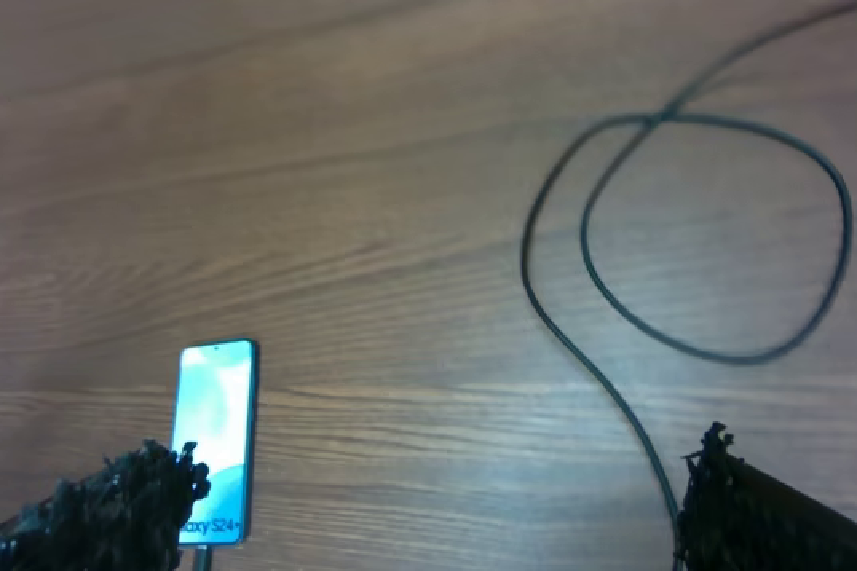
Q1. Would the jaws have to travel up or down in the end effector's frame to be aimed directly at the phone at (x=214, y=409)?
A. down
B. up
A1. A

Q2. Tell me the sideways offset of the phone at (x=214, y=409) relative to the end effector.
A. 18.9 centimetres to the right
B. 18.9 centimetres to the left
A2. B

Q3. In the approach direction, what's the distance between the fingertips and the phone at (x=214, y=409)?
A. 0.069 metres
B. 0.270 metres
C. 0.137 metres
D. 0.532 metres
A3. B

